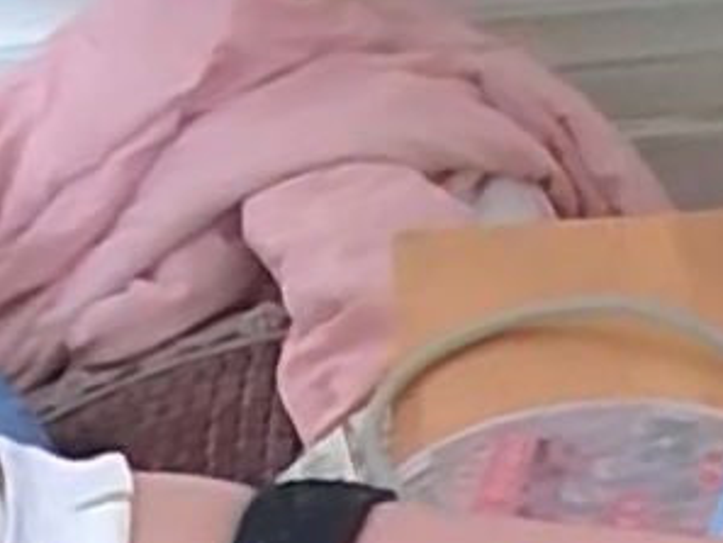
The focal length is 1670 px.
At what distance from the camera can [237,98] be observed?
126.7 cm

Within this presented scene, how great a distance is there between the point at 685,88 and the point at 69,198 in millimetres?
542

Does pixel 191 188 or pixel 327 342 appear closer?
pixel 327 342

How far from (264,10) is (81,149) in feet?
0.585

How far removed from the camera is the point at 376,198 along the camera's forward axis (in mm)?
1187

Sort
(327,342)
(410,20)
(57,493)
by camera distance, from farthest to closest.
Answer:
(410,20) → (327,342) → (57,493)

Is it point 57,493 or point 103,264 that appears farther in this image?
point 103,264

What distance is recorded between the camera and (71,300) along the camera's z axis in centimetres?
126.6

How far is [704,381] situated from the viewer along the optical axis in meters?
0.722

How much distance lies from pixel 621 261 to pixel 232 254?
47.7 cm

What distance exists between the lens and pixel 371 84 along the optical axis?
1.248m

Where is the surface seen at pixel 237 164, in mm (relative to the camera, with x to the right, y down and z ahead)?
(-90, -78, 1234)

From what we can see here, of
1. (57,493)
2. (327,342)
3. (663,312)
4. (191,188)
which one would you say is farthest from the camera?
(191,188)

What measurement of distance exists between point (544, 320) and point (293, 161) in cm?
50.3

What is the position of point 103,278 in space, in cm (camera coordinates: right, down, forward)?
(-18.9, 0.6, 125.1)

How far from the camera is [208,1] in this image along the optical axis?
4.078ft

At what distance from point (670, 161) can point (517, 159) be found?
0.281 m

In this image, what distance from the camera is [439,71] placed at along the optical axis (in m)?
1.280

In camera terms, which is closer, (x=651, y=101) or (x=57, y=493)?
(x=57, y=493)

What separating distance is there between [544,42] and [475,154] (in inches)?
8.22

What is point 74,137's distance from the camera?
129.5cm

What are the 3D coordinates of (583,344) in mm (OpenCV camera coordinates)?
(100, 33, 749)

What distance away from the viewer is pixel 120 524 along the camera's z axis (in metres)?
0.307
